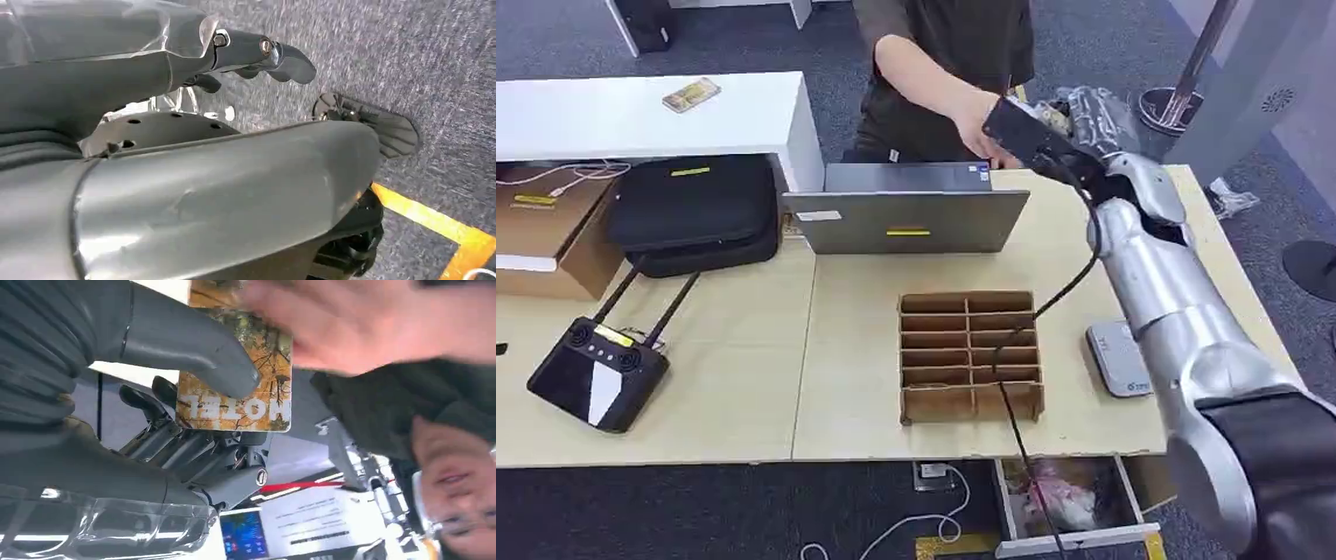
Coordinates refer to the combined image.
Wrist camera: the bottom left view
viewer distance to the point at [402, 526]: 1.4 m.
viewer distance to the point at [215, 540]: 3.7 m.
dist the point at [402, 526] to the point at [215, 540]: 2.9 m.
